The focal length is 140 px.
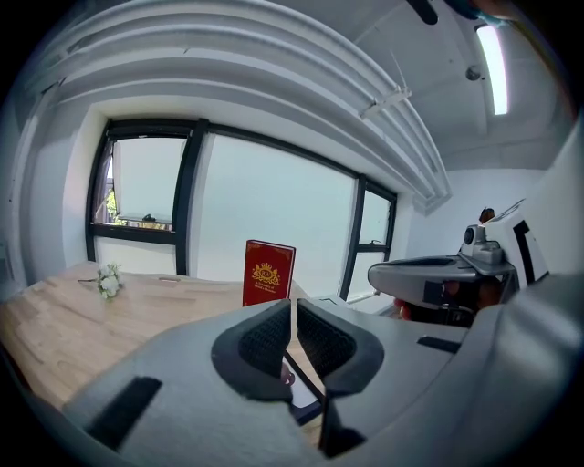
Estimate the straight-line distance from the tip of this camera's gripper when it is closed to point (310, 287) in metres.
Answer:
1.41

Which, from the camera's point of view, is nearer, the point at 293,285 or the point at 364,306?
the point at 293,285

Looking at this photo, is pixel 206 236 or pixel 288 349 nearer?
pixel 288 349

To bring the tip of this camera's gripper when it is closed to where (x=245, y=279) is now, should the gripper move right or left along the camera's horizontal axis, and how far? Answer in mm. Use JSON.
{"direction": "left", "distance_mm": 174}

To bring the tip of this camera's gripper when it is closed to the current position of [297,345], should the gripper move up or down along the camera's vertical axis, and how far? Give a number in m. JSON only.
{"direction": "down", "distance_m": 0.278}

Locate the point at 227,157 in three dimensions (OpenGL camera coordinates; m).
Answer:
(-0.497, 0.584, -0.942)

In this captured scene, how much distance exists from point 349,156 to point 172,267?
1.72 m

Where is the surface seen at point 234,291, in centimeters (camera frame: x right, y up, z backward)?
(-26.7, -27.8, -58.5)

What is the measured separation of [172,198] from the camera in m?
0.79

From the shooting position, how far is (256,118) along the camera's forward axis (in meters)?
0.76

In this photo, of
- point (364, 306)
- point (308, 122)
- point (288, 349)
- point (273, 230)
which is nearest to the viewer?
point (288, 349)

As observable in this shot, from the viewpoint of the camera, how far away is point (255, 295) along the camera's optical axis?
45.5cm

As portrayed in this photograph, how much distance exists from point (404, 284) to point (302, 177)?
4.102 feet

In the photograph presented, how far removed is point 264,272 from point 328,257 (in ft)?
3.67

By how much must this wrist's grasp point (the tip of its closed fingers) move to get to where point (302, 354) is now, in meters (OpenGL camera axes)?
(0.023, -0.282, -0.192)

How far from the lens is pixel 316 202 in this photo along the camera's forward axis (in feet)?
4.28

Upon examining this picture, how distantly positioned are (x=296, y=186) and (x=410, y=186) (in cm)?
170.5

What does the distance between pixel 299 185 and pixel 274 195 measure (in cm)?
26.3

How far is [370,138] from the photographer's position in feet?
3.44

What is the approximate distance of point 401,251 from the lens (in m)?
1.73

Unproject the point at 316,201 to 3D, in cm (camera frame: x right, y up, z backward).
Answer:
(24.1, 29.9, -130.4)

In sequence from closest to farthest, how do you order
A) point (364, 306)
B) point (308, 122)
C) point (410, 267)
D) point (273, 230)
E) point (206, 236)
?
point (410, 267) < point (308, 122) < point (206, 236) < point (273, 230) < point (364, 306)

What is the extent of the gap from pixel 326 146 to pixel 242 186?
0.77m

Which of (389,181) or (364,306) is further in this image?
(364,306)

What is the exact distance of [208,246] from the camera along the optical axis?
963 mm

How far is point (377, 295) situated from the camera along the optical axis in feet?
6.27

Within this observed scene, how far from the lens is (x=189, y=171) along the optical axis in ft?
2.52
